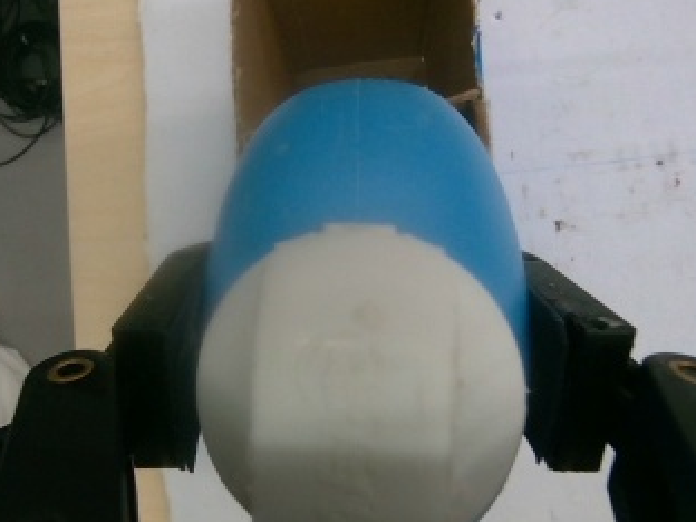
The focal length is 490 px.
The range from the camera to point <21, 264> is 1.102 meters.
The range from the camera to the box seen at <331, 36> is 0.314 meters.
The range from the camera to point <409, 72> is 0.356 meters.
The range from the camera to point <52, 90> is 1.041 meters.
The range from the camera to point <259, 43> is 0.243 meters.
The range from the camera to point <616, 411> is 0.080 meters.
